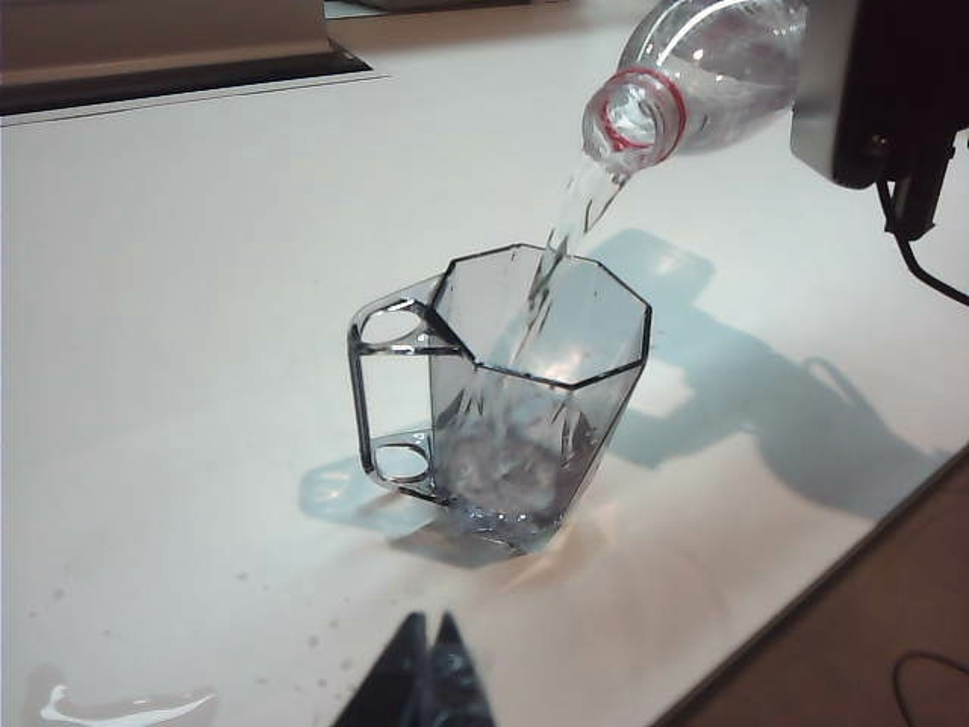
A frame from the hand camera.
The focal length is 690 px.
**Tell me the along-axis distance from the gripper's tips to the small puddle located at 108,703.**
The small puddle located at 108,703: 7.7 centimetres.

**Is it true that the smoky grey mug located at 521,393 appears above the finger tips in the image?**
Yes.

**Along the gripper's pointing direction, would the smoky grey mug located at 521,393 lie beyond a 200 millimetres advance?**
No

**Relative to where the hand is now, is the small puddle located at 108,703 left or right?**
I'd say left.

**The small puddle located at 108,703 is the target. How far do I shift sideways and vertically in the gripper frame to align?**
The in-plane displacement from the gripper axis to the small puddle located at 108,703 amounts to 11.8 centimetres left and 12.5 centimetres down.

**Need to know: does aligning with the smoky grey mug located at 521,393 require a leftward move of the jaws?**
No

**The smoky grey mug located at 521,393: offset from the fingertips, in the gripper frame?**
It's 1.6 centimetres right, 3.5 centimetres down and 12.4 centimetres forward.

